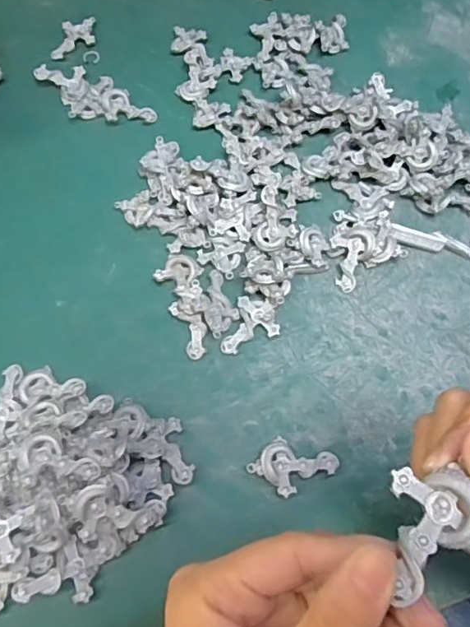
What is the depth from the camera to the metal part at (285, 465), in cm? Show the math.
Edges: (278, 437), (330, 475)
True span across the view ≈ 3.8 cm
Span in the image = √((330 - 278)² + (475 - 437)²) = 64 px
Focal length ≈ 550 px
Distance = focal length · true span / span in the image = 550 · 3.8 / 64 = 32.7 cm
